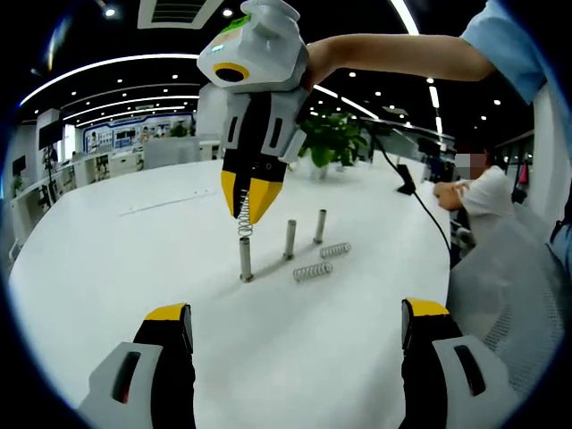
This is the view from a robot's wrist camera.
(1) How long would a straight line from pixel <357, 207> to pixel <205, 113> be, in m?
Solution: Just about 5.558m.
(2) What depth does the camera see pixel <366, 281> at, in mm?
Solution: That's 241mm.
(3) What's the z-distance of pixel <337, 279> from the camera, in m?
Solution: Estimated at 0.243m.
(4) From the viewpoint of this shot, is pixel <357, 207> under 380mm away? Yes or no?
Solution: no
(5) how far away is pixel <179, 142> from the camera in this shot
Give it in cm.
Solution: Maybe 112.7cm.
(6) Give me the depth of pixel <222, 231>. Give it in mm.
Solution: I'd say 327mm.
